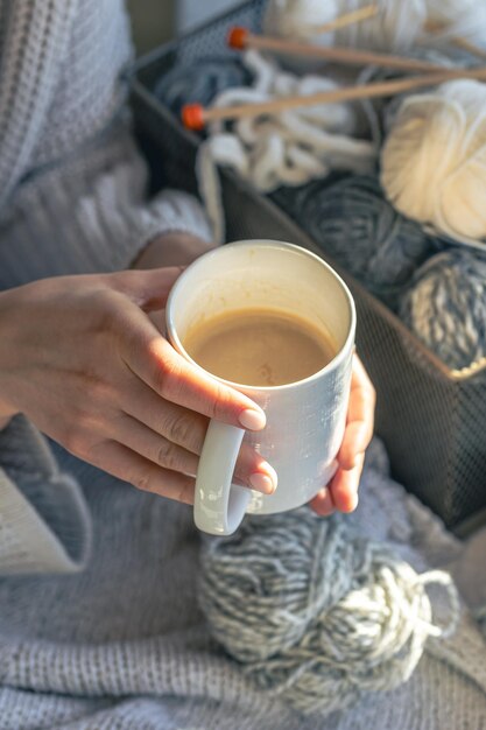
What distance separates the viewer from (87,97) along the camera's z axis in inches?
32.6

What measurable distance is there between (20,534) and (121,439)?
0.69 feet

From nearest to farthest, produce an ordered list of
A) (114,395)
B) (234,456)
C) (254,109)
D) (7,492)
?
(234,456)
(114,395)
(7,492)
(254,109)

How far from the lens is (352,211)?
0.79 meters

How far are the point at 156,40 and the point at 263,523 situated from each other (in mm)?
740

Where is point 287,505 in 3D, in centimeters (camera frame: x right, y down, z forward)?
(3, 8, 54)

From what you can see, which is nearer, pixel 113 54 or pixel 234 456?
pixel 234 456

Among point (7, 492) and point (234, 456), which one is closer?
point (234, 456)

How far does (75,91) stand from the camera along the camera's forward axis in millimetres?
813

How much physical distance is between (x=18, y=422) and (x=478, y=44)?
54 cm

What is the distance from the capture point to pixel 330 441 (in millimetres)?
515

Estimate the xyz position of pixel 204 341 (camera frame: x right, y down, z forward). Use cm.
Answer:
(-2, -1, 54)

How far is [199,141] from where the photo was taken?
88cm

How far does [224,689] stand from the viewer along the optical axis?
67 centimetres

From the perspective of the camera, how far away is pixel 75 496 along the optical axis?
0.75m

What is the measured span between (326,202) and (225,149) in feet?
0.36

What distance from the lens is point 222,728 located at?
2.18 feet

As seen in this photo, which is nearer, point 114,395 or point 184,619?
point 114,395

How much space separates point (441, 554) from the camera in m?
0.80

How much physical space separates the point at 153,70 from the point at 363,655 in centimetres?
64

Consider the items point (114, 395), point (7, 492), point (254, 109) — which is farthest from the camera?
point (254, 109)

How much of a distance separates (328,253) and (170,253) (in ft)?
0.45

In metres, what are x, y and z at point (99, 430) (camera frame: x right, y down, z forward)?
(-0.09, 0.04, 0.56)
